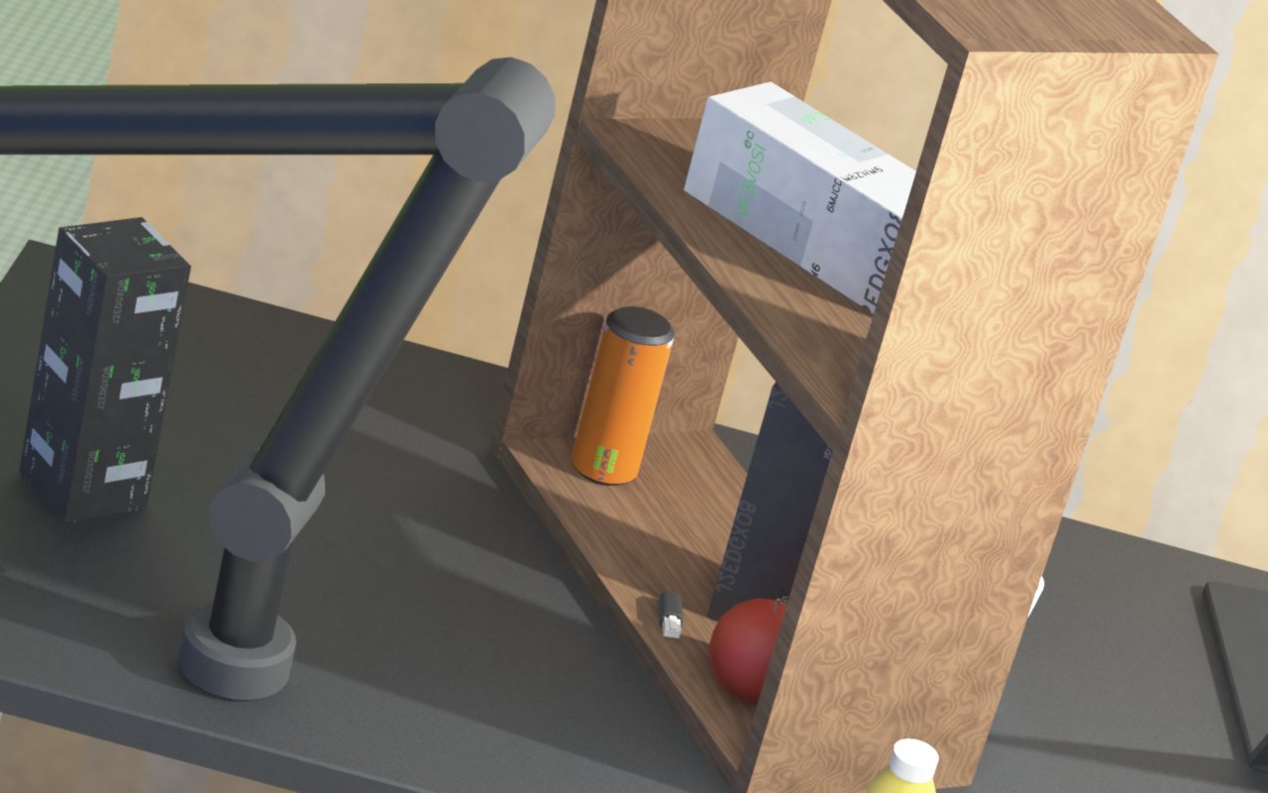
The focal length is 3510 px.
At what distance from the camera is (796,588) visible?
2328 mm

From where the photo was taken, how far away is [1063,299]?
2.269 meters

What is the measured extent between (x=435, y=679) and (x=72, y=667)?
25.5cm

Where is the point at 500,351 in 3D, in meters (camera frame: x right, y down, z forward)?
(-0.120, -0.040, 3.150)

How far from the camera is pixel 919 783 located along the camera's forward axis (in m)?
2.309

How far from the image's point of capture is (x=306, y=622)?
2.481 m

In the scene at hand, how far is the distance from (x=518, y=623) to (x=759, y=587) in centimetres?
17.6

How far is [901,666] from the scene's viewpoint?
239.5 centimetres

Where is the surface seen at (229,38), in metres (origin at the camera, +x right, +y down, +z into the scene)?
(-0.351, -0.310, 3.040)

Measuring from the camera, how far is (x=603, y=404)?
2.662m

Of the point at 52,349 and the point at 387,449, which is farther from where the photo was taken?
the point at 387,449

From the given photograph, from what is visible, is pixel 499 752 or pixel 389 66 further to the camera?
pixel 389 66

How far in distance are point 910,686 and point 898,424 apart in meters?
0.231

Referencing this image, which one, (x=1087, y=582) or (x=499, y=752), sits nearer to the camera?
(x=499, y=752)

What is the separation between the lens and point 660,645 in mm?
2524

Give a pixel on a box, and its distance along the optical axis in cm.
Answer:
(801, 186), 243.9 cm

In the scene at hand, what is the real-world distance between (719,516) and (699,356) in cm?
14.0

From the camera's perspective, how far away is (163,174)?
3.112m
